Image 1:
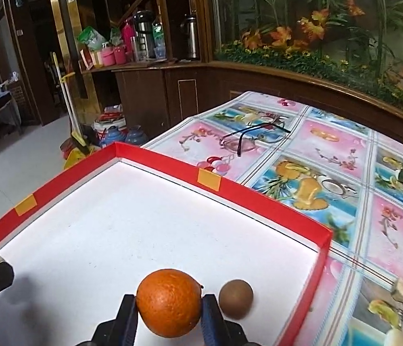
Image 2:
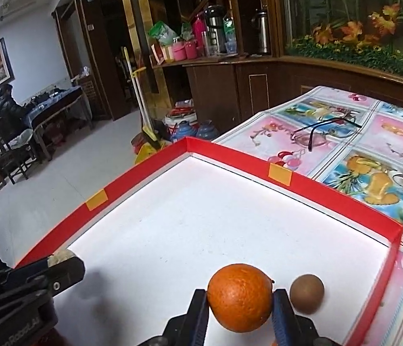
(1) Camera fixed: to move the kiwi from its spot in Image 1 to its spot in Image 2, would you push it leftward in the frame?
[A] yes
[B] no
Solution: [B]
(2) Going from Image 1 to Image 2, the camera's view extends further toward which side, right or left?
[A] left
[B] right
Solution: [A]
